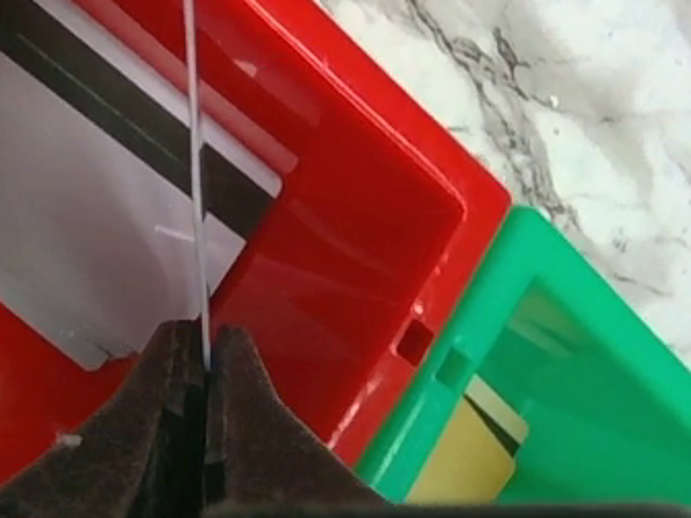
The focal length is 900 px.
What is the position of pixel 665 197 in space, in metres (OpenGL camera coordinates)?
(0.109, 0.022, -0.321)

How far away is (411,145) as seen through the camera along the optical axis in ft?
0.525

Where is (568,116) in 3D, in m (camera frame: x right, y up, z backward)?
(0.069, 0.045, -0.290)

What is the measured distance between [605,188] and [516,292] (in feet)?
0.460

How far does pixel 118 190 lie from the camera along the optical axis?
194 mm

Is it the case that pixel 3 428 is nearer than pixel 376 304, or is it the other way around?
pixel 376 304

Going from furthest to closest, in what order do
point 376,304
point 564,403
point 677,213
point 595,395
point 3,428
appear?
point 677,213 → point 564,403 → point 595,395 → point 3,428 → point 376,304

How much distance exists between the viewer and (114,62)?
0.619 feet

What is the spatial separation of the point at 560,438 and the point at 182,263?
0.132 metres

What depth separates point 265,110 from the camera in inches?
7.41

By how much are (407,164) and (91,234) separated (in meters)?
0.074

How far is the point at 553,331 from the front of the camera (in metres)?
0.205

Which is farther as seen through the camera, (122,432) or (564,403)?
(564,403)

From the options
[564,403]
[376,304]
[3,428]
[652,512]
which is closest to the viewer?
[652,512]

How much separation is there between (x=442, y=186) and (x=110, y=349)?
0.296 feet

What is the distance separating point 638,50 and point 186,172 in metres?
0.174

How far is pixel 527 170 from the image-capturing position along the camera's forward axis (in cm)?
28.4

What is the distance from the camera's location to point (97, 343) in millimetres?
204

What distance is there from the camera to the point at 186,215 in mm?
203

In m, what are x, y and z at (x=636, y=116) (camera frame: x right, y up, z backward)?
(0.095, 0.048, -0.307)

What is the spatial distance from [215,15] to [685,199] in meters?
0.227

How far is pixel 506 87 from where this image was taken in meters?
0.275

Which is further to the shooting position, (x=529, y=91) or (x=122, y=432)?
(x=529, y=91)
